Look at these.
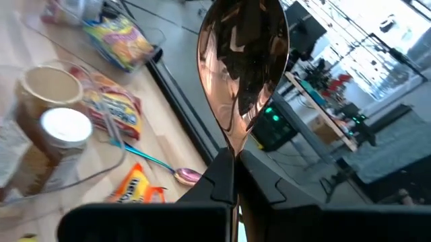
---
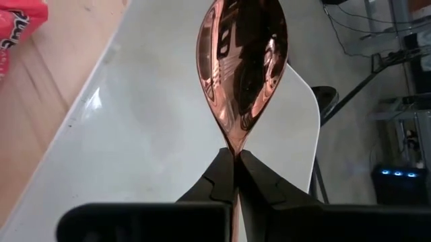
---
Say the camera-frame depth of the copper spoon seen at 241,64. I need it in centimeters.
9 cm.

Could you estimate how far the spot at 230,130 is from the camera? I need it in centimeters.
10 cm.

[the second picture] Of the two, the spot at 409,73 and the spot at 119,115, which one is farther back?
The spot at 409,73.

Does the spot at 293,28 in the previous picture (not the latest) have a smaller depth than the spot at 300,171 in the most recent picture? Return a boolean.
False

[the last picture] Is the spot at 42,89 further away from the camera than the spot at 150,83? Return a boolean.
False

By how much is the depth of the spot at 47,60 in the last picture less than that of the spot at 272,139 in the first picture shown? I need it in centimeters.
274 cm.

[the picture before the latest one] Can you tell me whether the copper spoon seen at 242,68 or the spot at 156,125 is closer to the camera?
The copper spoon seen at 242,68.

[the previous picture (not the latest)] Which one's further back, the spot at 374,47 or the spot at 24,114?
The spot at 374,47.

